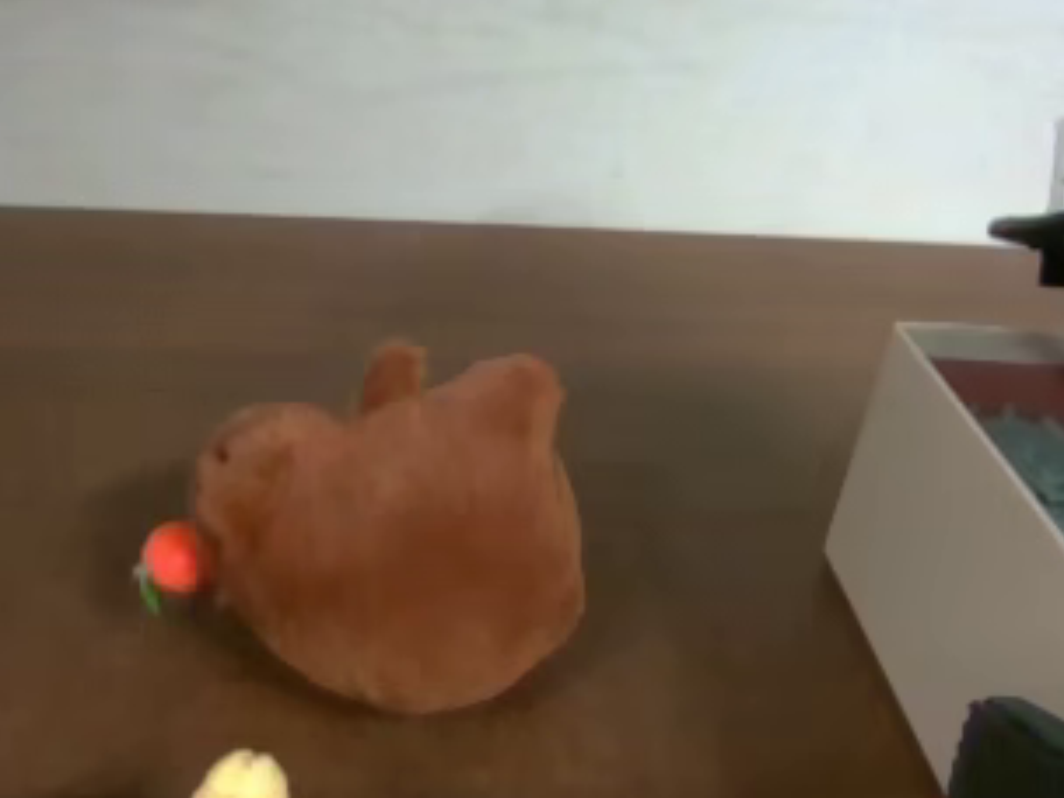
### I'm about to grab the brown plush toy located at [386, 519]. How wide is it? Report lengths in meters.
0.111

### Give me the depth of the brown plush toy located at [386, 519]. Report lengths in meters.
0.298

